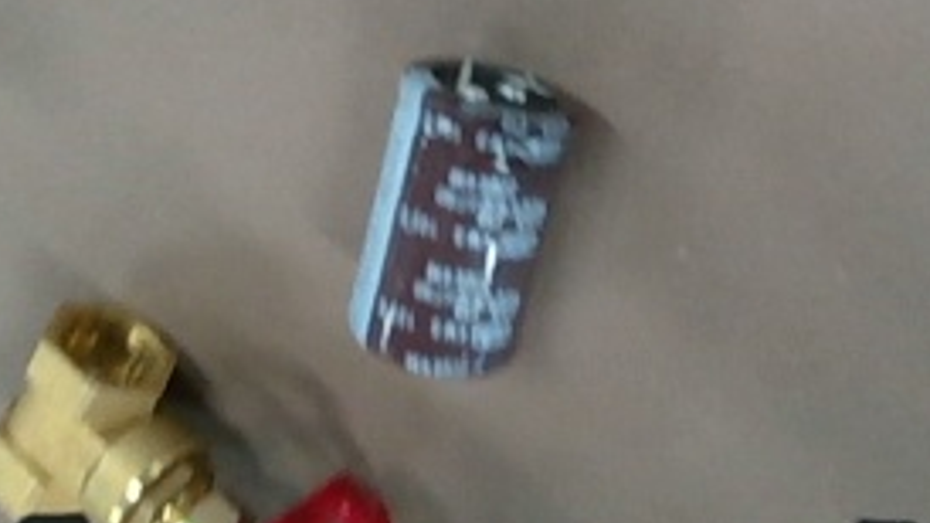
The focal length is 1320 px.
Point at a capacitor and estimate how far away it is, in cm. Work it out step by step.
Pixel: (470, 219)
Edges: (374, 199), (542, 241)
Size in pixels = sqrt((542 - 374)**2 + (241 - 199)**2) = 173 px
Physical size ~ 2.8 cm
Distance from the camera = focal length * physical size / size in pixels = 1320 * 2.8 / 173 = 21.4 cm
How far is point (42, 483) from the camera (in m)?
0.237
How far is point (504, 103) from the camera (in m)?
0.211
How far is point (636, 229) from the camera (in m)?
0.232
